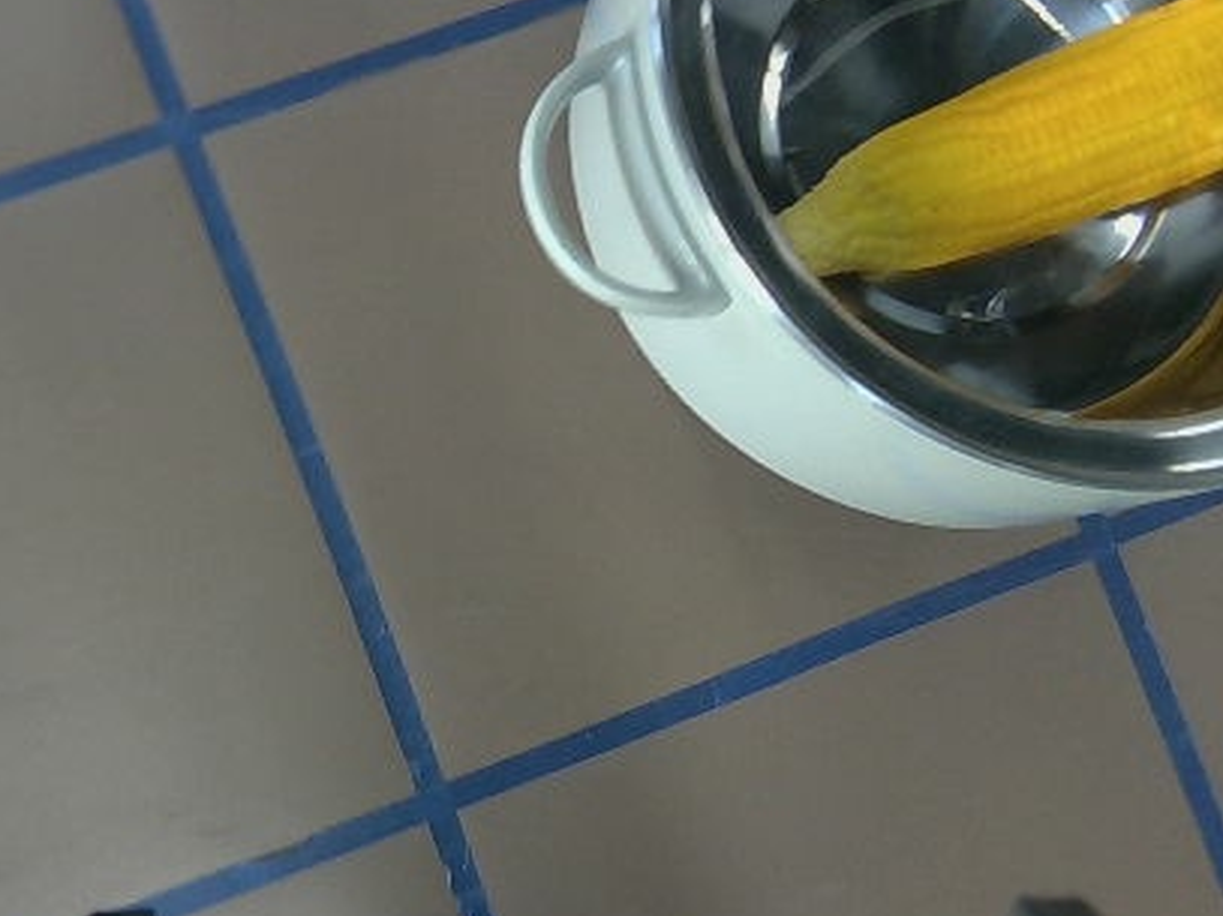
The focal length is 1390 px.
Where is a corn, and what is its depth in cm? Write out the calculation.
Location: (1200, 85)
Edges: (1034, 61), (1097, 214)
Size in the image = √((1097 − 1034)² + (214 − 61)²) = 165 px
True size ≈ 4.7 cm
Distance from the camera = focal length × true size ÷ size in the image = 1390 × 4.7 ÷ 165 = 39.6 cm
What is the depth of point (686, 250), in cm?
34.6
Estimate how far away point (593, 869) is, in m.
0.448
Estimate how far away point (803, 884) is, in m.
0.452
